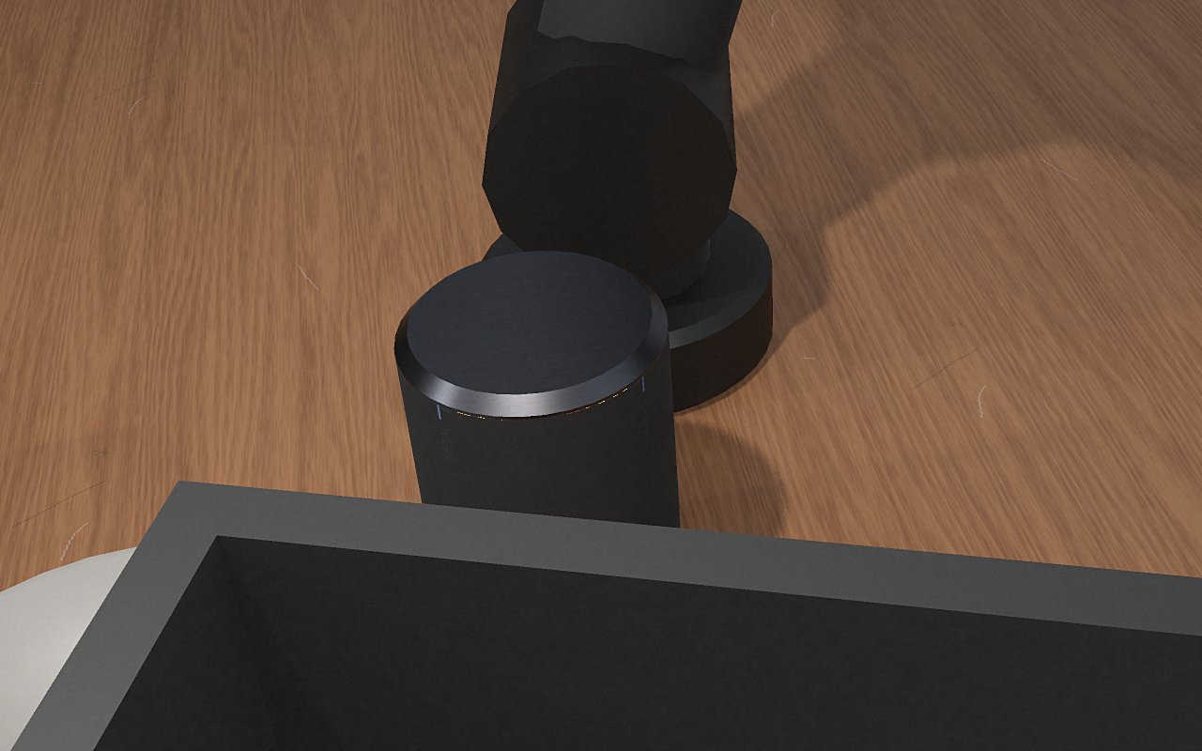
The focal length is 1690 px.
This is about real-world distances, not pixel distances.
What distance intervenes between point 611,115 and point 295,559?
31.9 cm

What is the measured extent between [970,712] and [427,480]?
0.861 ft

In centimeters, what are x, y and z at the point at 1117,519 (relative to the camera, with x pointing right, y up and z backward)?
(16.3, -4.5, -53.4)

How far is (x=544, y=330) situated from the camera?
1.472ft

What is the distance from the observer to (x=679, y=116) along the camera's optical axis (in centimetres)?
52.5

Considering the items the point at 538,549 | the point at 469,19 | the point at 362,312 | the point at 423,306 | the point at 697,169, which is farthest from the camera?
the point at 469,19

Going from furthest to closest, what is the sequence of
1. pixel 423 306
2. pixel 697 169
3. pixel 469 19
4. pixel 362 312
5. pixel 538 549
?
1. pixel 469 19
2. pixel 362 312
3. pixel 697 169
4. pixel 423 306
5. pixel 538 549

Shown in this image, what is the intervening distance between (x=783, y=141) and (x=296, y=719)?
52.6cm

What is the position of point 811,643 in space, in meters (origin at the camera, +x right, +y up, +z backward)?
(0.027, -0.034, -0.216)

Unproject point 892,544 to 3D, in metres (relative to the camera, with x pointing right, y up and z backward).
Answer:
(0.092, -0.053, -0.533)

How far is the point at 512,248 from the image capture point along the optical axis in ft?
2.04

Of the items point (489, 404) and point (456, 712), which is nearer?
point (456, 712)

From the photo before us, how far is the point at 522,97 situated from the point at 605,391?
0.13m

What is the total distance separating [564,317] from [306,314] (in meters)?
0.23

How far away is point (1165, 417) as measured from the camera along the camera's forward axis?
1.876ft

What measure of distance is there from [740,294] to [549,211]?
8.0cm

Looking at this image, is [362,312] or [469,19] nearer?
[362,312]

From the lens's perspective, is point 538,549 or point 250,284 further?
point 250,284

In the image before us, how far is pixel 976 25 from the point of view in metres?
0.81

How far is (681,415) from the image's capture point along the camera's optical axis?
1.941ft

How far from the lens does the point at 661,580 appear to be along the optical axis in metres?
0.21

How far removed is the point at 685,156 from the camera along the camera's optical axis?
20.99 inches

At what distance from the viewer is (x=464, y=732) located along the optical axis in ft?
0.80
